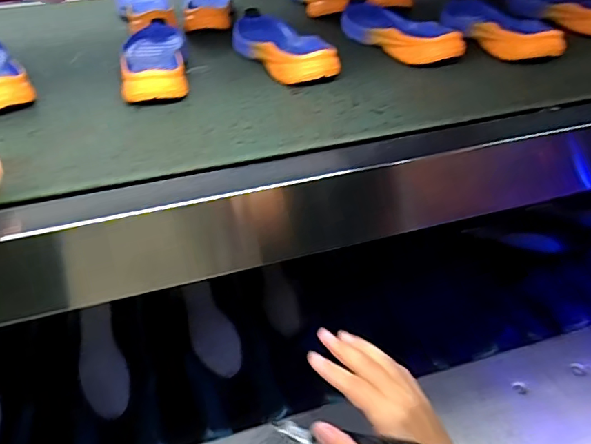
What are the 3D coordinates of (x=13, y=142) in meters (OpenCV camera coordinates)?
(-0.299, -0.084, 0.480)

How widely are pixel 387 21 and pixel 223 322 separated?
1.821 ft

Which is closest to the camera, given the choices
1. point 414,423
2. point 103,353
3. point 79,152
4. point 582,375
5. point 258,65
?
point 414,423

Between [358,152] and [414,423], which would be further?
[358,152]

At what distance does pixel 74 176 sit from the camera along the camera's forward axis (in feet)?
1.436

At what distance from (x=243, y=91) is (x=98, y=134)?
0.195 meters

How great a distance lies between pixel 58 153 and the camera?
1.531 feet

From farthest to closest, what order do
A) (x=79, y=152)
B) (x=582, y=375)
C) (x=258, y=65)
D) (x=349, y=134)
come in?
(x=582, y=375) > (x=258, y=65) > (x=349, y=134) > (x=79, y=152)

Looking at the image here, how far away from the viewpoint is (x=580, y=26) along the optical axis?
86.1 cm

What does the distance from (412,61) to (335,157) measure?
27.3 centimetres

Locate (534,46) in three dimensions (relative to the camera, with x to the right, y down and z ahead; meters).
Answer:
(0.322, -0.244, 0.707)

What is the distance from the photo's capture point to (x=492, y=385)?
79.9cm

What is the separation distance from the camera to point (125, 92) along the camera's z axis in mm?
550

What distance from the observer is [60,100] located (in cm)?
56.6

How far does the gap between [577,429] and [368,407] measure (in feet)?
1.710

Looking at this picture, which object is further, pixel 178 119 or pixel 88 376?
pixel 88 376

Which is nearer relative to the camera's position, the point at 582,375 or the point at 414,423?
the point at 414,423

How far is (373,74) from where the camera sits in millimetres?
670

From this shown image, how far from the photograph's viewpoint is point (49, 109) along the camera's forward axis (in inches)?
21.55

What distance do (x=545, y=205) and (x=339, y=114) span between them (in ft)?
2.169

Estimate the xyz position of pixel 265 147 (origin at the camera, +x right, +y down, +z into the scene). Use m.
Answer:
(-0.033, -0.077, 0.496)

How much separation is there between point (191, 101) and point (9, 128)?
0.210 metres

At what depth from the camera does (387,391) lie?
39.6 cm
